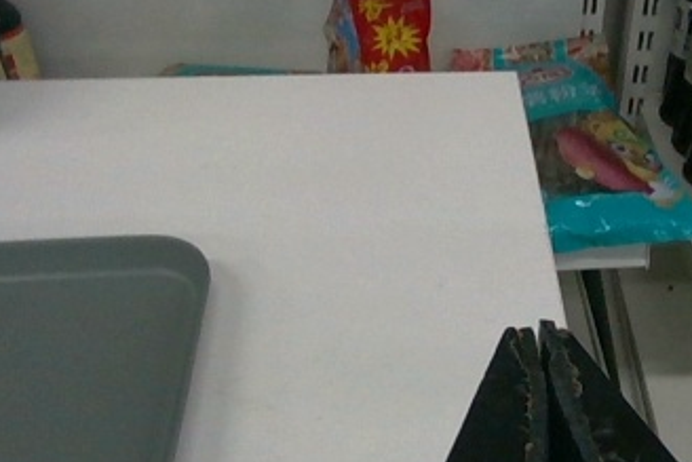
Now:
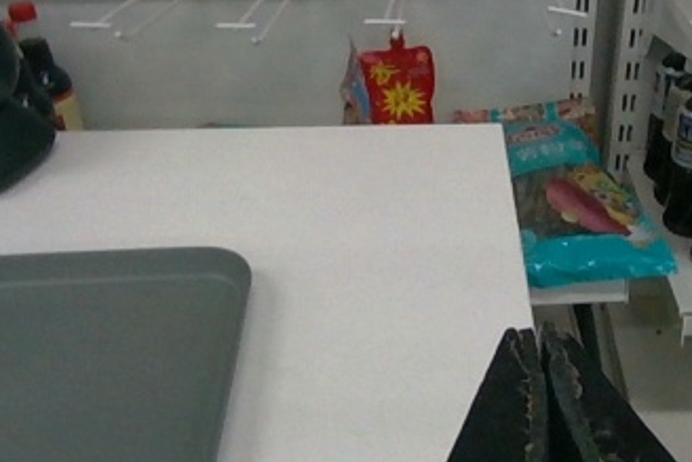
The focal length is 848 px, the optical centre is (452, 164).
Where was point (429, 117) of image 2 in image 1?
[425, 57]
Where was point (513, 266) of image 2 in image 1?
[539, 258]
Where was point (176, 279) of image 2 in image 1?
[116, 277]
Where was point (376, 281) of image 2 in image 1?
[369, 278]
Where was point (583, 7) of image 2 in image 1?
out of view
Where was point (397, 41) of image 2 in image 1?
out of view
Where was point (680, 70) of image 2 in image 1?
out of view
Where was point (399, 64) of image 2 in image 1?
out of view
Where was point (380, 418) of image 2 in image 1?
out of view
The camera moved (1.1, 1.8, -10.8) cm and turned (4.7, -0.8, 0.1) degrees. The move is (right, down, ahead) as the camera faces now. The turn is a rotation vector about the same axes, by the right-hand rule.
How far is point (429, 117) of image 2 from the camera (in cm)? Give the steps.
Same point in image 1: (425, 57)
Lens distortion: small
Without the rotation = (425, 57) rotated by (-4.7, 0.8, -0.1) degrees = (437, 127)
Shift in y = 127 − 117 = 10 px
Pixels from centre = 127 − 164 = -37 px
Depth = (focal length × move down − pixels from centre × move ahead) ÷ shift = (848 × 1.8 − (-37) × (-10.8)) ÷ 10 = (1526.4 − 399.6) ÷ 10 = 1126.8 ÷ 10 = 112.7 cm
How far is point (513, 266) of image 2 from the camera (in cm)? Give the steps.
Same point in image 1: (539, 258)
Lens distortion: small
Without the rotation = (539, 258) rotated by (-4.7, 0.8, -0.1) degrees = (552, 329)
Shift in y = 329 − 266 = 63 px
Pixels from centre = 329 − 164 = 165 px
Depth = (focal length × move down − pixels from centre × move ahead) ÷ shift = (848 × 1.8 − 165 × (-10.8)) ÷ 63 = (1526.4 − (-1782)) ÷ 63 = 3308.4 ÷ 63 = 52.5 cm
